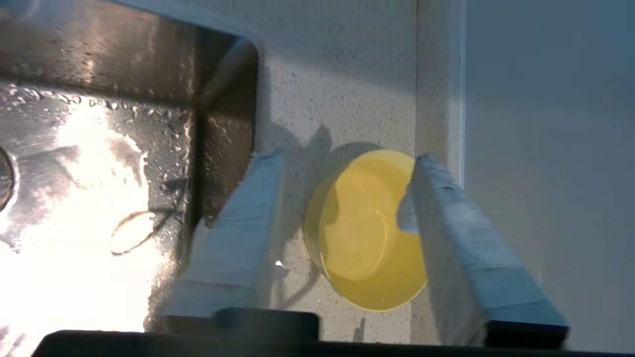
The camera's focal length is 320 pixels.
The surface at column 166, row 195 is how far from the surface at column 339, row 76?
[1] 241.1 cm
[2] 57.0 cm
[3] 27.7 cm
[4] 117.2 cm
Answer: 3
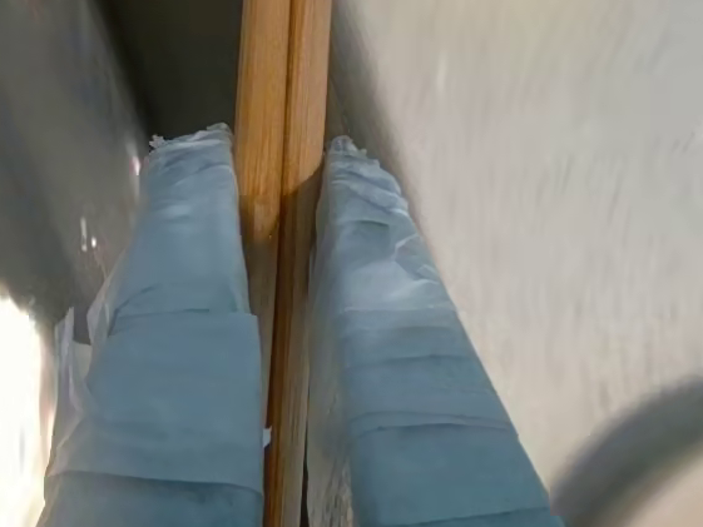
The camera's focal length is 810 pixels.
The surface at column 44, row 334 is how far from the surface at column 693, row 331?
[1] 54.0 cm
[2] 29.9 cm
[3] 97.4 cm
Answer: 2
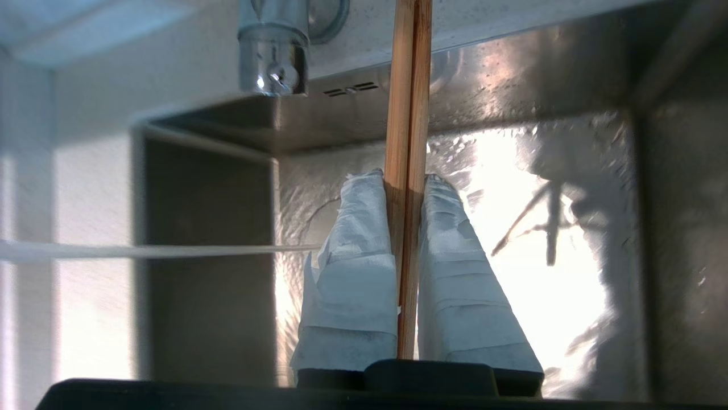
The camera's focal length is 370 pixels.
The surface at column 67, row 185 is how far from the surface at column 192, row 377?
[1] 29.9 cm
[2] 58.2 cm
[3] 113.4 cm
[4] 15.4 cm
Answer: 1
